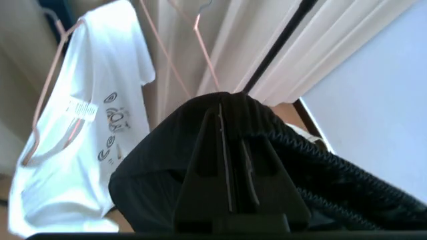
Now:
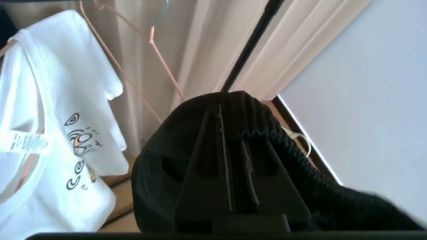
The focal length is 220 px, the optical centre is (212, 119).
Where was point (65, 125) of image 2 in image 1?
[104, 101]
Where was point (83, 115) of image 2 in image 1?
[119, 96]
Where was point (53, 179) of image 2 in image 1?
[90, 147]
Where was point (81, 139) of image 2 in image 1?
[114, 118]
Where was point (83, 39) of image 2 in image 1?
[131, 26]
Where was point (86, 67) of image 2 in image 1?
[129, 52]
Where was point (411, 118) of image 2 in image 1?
out of view
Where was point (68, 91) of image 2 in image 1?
[112, 72]
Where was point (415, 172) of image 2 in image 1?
out of view
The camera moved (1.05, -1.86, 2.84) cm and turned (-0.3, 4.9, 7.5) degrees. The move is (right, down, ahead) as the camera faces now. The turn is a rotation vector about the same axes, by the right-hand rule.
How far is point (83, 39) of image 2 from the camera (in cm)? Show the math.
Same point in image 1: (131, 26)
Lens distortion: small
Corrected for the turn = (131, 26) rotated by (0.3, -4.9, -7.5) degrees = (97, 34)
Shift in x = 97 − 83 = 14 px
Pixels from centre = 97 − 212 = -115 px
Depth = (focal length × move right − pixels from centre × move ahead) / shift = (220 × 1.05 − (-115) × 2.84) / 14 = (231 − (-326.6)) / 14 = 557.6 / 14 = 39.8 cm
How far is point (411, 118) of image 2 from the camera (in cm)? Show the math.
Same point in image 1: out of view, so can't triangulate
Depth ≈ 107.1 cm
